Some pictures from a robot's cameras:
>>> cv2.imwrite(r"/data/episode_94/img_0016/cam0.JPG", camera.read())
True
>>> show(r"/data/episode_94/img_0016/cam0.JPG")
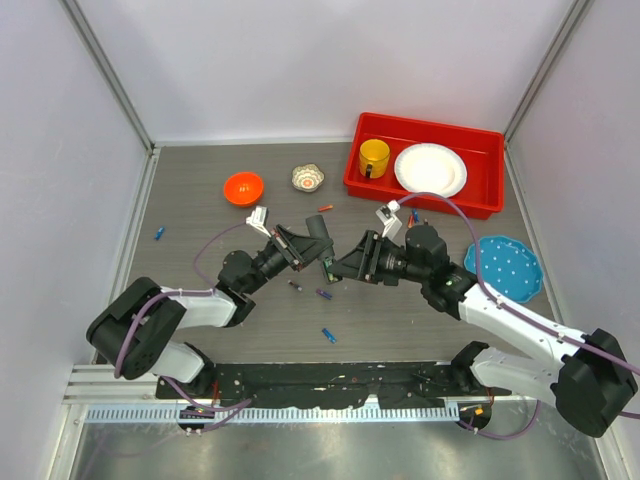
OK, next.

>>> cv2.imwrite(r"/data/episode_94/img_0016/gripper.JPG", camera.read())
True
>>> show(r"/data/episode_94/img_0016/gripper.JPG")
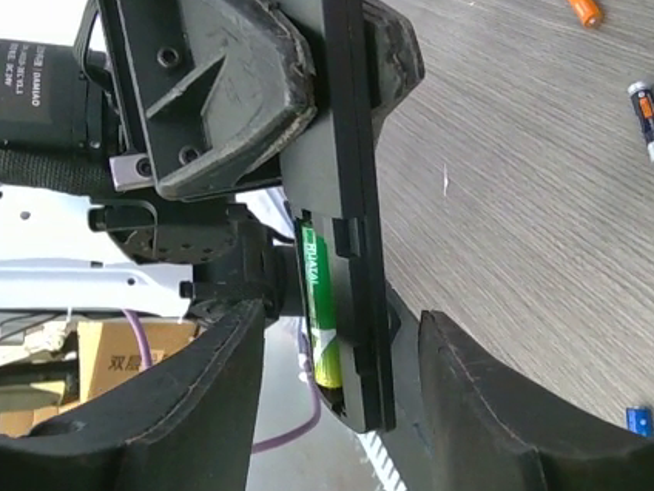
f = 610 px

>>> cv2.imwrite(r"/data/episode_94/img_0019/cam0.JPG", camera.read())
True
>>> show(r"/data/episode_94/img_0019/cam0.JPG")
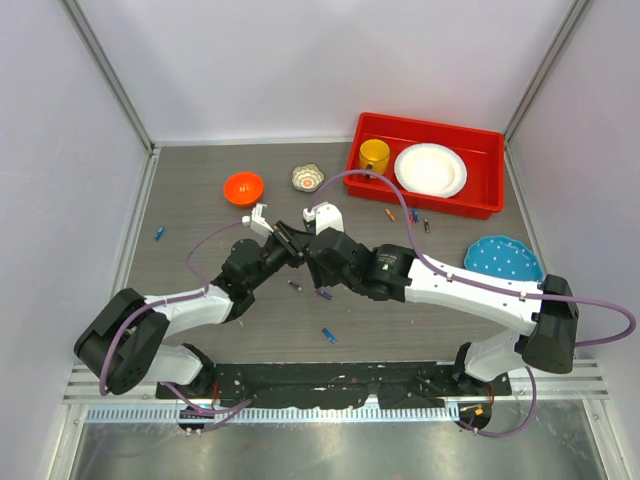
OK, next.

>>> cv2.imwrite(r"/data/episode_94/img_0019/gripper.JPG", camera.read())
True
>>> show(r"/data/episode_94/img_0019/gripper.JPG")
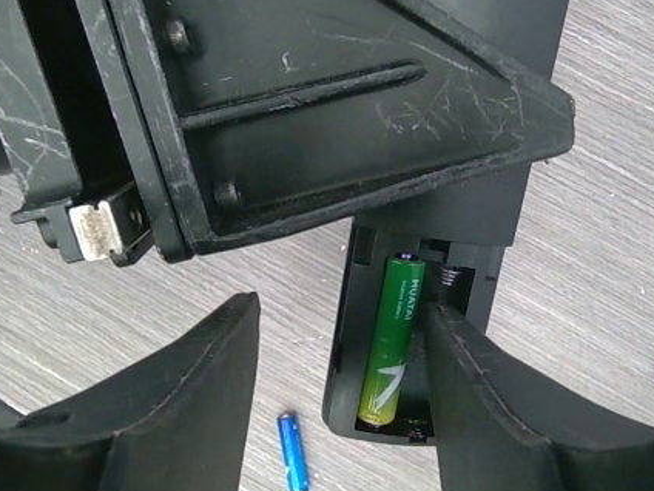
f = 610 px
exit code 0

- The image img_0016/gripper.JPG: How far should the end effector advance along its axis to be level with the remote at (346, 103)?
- Roughly 0.5 inches.
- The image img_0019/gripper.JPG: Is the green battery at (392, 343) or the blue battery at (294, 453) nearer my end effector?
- Closest is the green battery.
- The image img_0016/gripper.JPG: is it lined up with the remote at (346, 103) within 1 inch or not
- No
